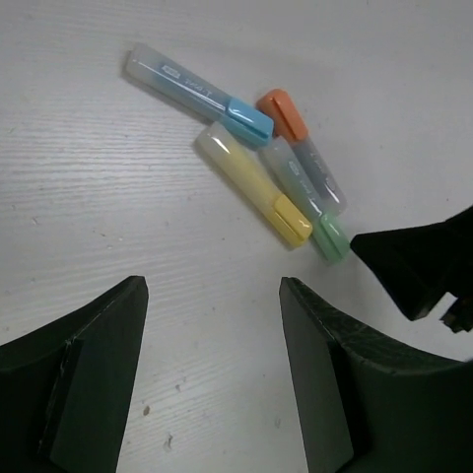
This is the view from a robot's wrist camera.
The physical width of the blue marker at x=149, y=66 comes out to 2.2 cm.
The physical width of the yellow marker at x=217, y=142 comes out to 2.2 cm.
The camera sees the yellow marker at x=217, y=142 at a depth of 28.1 cm.
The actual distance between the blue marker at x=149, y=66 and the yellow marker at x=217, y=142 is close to 6.8 cm.
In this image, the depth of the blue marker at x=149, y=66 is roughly 25.6 cm.
